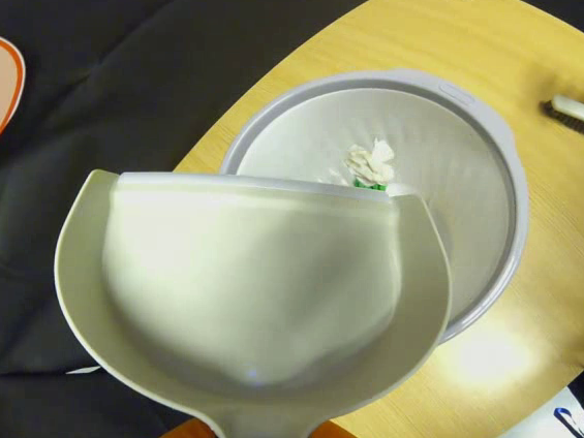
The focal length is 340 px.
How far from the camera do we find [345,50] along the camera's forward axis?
0.56 m

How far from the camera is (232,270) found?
0.527ft

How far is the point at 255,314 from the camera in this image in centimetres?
15.3

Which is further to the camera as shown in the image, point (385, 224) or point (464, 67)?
point (464, 67)

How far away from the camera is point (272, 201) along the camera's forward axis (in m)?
0.18

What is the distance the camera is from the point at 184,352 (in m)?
0.14

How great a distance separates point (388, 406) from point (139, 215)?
1.549ft

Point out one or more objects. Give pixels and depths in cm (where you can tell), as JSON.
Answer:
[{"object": "garbage bin", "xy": [504, 212]}, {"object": "dustpan", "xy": [251, 291], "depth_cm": 15.7}]

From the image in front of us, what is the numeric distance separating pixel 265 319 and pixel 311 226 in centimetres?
6.0

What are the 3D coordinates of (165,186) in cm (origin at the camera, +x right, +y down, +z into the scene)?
(-6.8, -2.2, 17.1)

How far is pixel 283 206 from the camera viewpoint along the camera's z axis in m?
0.18

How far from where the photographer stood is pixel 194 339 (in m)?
0.14

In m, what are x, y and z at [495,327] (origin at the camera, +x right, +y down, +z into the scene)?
(0.301, 0.159, 0.390)

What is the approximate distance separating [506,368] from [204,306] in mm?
462

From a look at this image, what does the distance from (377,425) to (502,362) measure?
226 millimetres

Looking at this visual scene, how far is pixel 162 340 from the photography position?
5.49 inches

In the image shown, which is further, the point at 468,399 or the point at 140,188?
the point at 468,399
